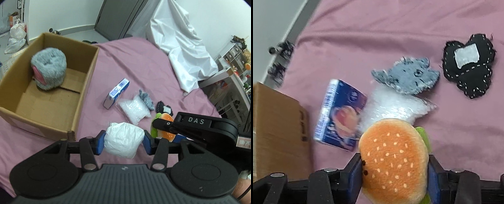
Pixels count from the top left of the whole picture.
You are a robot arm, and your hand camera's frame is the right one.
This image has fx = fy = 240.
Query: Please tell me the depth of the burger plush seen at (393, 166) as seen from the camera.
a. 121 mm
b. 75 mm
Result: a
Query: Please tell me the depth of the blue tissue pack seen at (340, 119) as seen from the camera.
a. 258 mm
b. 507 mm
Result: a
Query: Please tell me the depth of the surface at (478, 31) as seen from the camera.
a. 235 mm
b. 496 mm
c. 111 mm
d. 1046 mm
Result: a
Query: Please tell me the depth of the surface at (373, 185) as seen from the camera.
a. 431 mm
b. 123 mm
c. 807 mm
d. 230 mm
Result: b
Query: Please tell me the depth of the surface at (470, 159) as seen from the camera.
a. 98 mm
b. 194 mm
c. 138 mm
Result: b
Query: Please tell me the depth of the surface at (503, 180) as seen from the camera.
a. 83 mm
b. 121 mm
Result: a
